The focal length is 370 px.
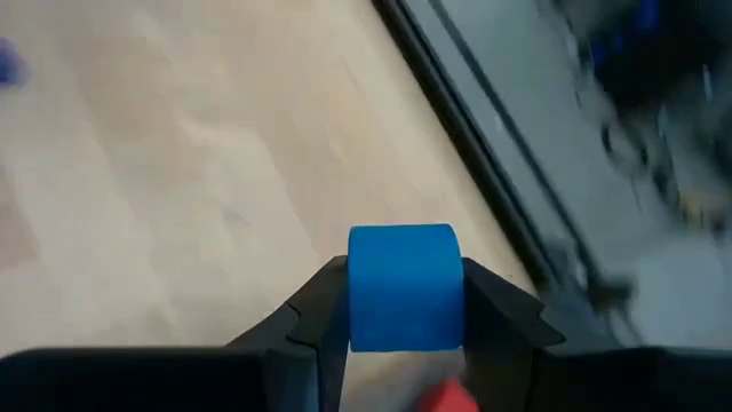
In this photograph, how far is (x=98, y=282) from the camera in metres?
0.204

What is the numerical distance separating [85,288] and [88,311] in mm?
13

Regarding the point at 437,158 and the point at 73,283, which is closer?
the point at 73,283

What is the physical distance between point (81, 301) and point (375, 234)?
0.190 metres

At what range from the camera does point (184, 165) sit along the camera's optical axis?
241mm

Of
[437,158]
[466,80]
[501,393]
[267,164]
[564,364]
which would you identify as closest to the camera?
[564,364]

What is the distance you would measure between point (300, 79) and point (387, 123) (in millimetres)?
78

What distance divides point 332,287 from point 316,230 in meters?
0.180

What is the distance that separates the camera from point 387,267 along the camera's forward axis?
3.60 inches

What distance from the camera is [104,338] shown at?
0.648 feet

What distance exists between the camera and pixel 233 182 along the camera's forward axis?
0.249 m

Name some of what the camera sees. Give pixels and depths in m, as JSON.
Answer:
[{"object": "small blue block", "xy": [404, 285], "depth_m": 0.091}]

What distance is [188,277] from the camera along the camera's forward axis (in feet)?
0.726

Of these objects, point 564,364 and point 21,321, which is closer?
point 564,364

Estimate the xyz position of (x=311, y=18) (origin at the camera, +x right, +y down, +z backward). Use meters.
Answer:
(-0.049, -0.164, -0.318)

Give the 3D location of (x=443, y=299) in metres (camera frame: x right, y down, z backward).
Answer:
(0.018, 0.022, -0.091)

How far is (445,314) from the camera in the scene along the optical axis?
0.091 metres

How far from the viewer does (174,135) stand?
0.802 ft
